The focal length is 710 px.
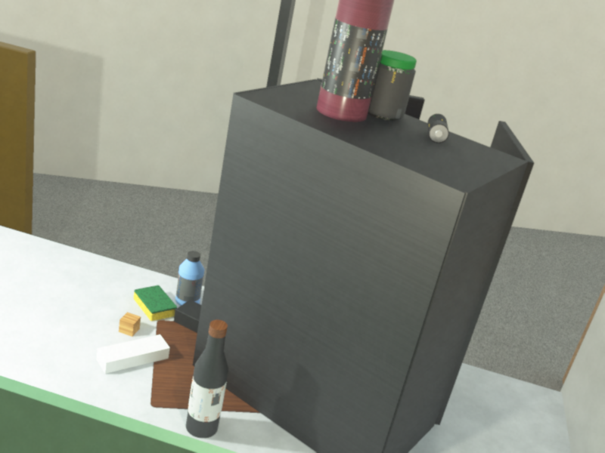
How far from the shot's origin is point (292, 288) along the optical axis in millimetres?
1244

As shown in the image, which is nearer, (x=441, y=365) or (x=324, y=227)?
(x=324, y=227)

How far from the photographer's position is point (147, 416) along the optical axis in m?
1.317

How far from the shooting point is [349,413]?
124.0 cm

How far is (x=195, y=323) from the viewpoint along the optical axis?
1.559 metres

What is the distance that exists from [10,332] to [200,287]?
41.3 centimetres

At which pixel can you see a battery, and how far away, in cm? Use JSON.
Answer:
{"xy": [438, 128], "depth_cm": 117.0}

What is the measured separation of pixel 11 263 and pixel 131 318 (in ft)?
1.225

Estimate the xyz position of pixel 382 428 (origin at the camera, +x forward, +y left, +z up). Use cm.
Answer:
(120.3, -13.5, -34.2)

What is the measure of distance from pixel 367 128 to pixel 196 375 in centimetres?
51.8

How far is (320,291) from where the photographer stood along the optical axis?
1.208 m

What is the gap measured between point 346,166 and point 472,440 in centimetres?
67.0

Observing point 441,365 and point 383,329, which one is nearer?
point 383,329

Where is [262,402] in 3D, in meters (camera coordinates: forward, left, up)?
(1.367, 0.076, -0.337)

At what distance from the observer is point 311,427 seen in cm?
130.4

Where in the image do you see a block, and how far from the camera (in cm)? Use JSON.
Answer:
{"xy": [129, 324], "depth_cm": 150.4}

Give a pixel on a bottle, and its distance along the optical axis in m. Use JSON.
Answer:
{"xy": [190, 279], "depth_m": 1.617}

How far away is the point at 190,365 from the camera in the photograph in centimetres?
146.5

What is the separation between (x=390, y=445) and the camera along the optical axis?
4.052 feet

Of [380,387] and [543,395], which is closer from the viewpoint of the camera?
[380,387]
